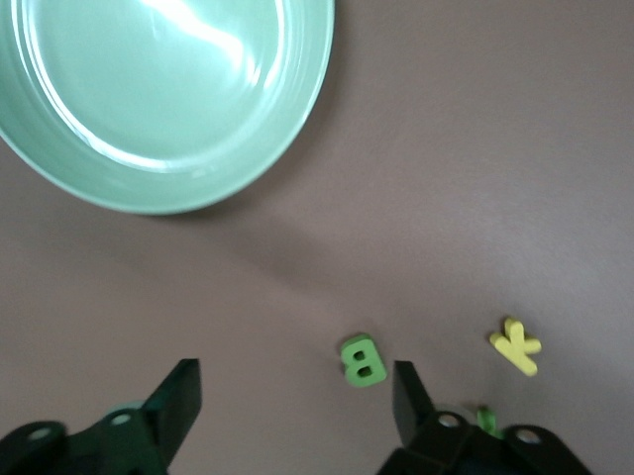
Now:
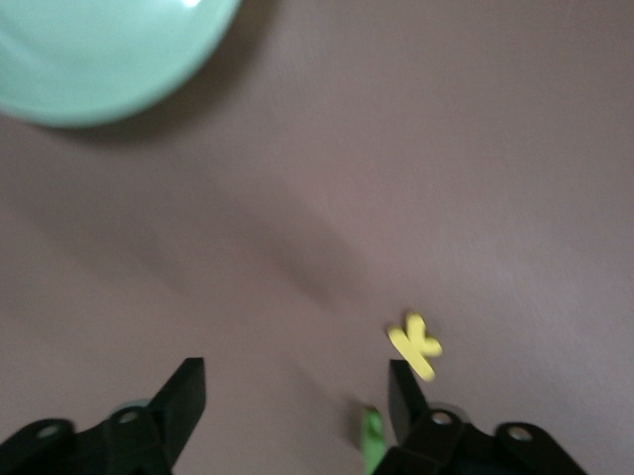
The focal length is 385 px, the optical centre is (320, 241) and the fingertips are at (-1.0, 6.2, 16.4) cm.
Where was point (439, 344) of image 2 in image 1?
[540, 343]
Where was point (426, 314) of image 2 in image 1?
[524, 318]
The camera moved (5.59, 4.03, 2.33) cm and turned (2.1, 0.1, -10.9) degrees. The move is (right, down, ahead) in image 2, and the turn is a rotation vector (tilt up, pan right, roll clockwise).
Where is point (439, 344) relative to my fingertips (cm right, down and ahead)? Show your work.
Same point in image 1: (540, 343)
Lens distortion: small
Without the rotation = (540, 343) rotated by (-2.1, -0.1, 10.9) degrees = (517, 398)
Shift in x = 517 - 439 = 78 px
Pixels from centre = 517 - 320 = 197 px
Depth = (focal length · move right - pixels from centre · move ahead) / shift = (385 · 5.59 - 197 · 2.33) / 78 = (2152.15 - 459.01) / 78 = 1693.14 / 78 = 21.7 cm
Right of the camera = (x - centre x) · depth / focal length = (439 - 320) · 21.7 / 385 = 6.7 cm
Down from the camera = (y - centre y) · depth / focal length = (344 - 241) · 21.7 / 385 = 5.8 cm
From the fingertips = (right, down, depth) - fingertips = (6.7, 5.8, 21.7) - (-1.0, 6.2, 16.4) = (7.7, -0.4, 5.3) cm
Would the fingertips close on that exact spot? no
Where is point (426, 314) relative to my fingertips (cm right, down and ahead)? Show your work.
Same point in image 1: (524, 318)
Lens distortion: small
Without the rotation = (524, 318) rotated by (-2.1, -0.1, 10.9) degrees = (505, 370)
Shift in x = 505 - 426 = 79 px
Pixels from centre = 505 - 320 = 185 px
Depth = (focal length · move right - pixels from centre · move ahead) / shift = (385 · 5.59 - 185 · 2.33) / 79 = (2152.15 - 431.05) / 79 = 1721.1 / 79 = 21.8 cm
Right of the camera = (x - centre x) · depth / focal length = (426 - 320) · 21.8 / 385 = 6.0 cm
Down from the camera = (y - centre y) · depth / focal length = (314 - 241) · 21.8 / 385 = 4.1 cm
From the fingertips = (right, down, depth) - fingertips = (6.0, 4.1, 21.8) - (-1.0, 6.2, 16.4) = (7.0, -2.1, 5.4) cm
Would the fingertips close on that exact spot? no
